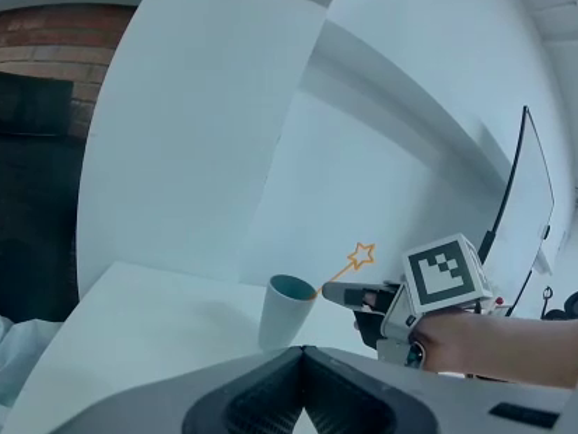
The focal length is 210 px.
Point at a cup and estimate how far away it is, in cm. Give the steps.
Position in the image: (286, 312)
Endpoints: (263, 306), (303, 324)
Apparent size = sqrt((303 - 263)^2 + (324 - 306)^2) = 44 px
Physical size ≈ 6.7 cm
Distance = focal length * physical size / apparent size = 210 * 6.7 / 44 = 32.0 cm
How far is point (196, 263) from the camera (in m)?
0.464
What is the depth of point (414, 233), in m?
0.905
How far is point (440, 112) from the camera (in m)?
0.592
